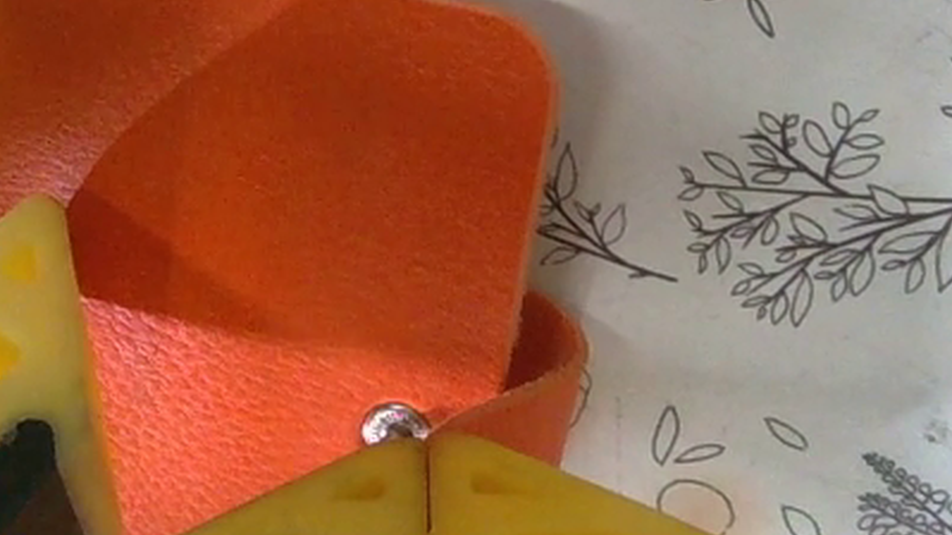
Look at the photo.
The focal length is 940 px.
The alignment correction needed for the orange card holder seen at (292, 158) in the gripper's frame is 1.5 cm to the left and 2.4 cm up.
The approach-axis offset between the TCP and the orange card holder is 2.5 cm.
